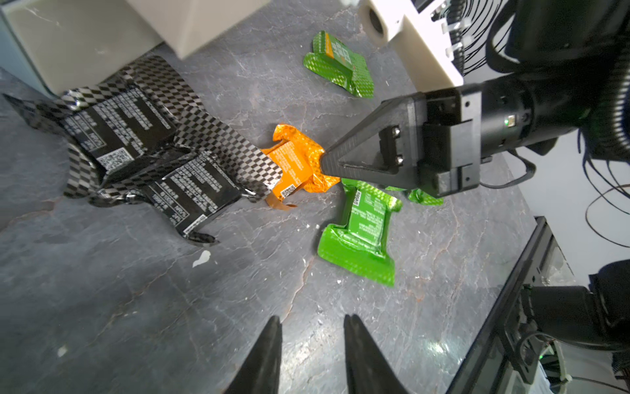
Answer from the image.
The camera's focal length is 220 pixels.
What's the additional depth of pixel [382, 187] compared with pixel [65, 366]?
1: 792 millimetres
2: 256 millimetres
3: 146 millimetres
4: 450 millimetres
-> 3
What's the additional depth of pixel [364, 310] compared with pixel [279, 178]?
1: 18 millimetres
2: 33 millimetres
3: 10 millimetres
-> 2
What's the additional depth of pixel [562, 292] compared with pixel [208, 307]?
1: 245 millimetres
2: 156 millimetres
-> 2
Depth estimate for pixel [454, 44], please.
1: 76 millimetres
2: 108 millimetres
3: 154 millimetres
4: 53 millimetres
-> 3
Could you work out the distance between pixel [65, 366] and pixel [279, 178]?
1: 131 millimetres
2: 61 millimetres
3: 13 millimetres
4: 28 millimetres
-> 1
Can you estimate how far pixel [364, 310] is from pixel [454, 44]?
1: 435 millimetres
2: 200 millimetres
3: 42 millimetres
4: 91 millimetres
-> 2
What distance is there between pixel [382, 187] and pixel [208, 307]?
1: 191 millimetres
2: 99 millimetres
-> 1
